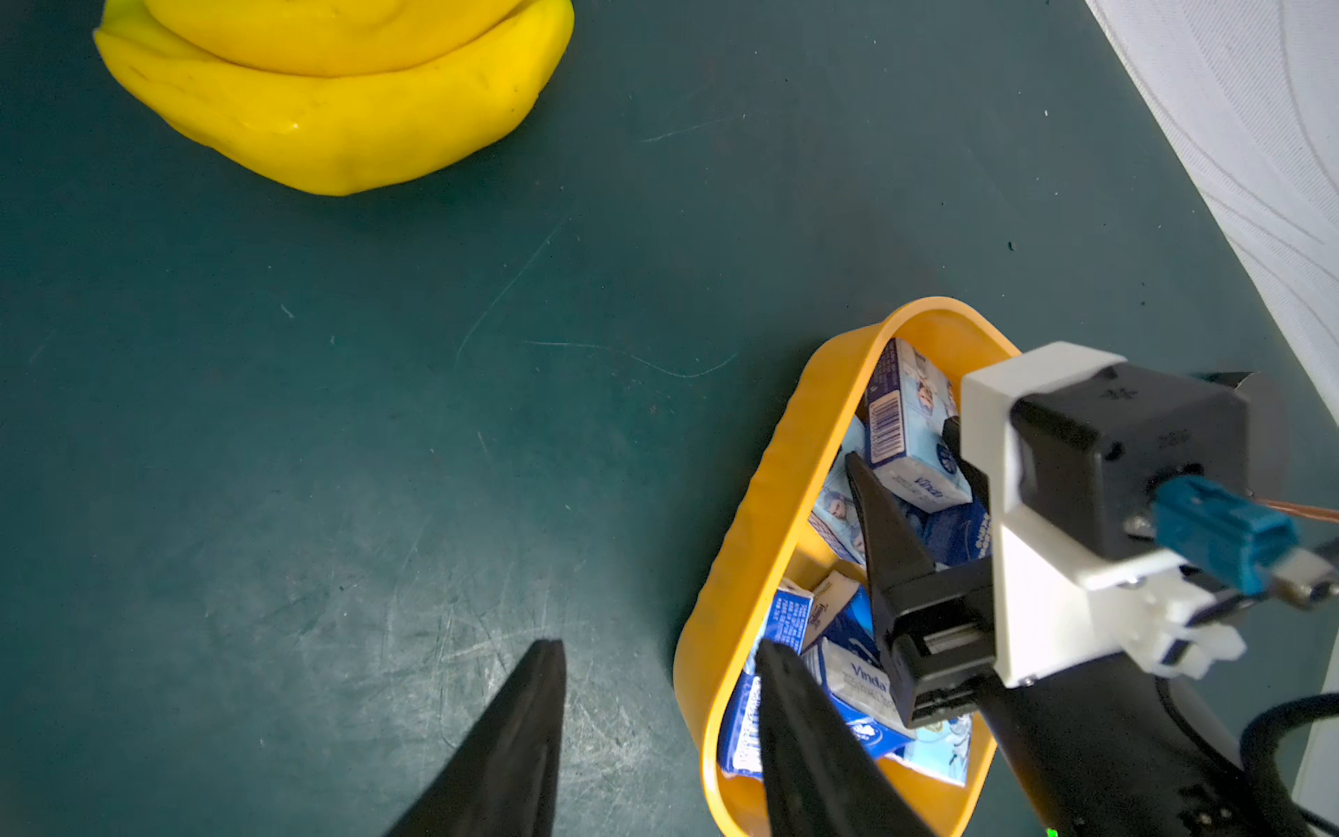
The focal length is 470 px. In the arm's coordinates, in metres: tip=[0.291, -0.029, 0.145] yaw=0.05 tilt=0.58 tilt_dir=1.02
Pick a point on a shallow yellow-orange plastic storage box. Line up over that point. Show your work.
Shallow yellow-orange plastic storage box: pixel (774, 545)
Going straight down, the gripper lands at: (563, 522)
Gap right in the image: about 0.076 m
Gap up in the image: about -0.003 m
Image right, in the arm's axes = (cos(yaw), sin(yaw)) = (cos(0.05), sin(0.05)) = (0.999, 0.050)
Image up, in the arm's axes = (-sin(yaw), cos(yaw)) = (-0.050, 0.999)
Move = gap right * image right + gap up * image up = 0.076 * (0.999, 0.050) + (-0.003) * (-0.050, 0.999) = (0.076, 0.001) m
Goal = tip + move = (0.291, -0.029) + (0.076, 0.001) = (0.367, -0.028) m
Distance to move = sqrt(0.076^2 + 0.001^2) = 0.076 m
Lined up before moving (within 0.02 m)? 0.076 >= 0.02, so no
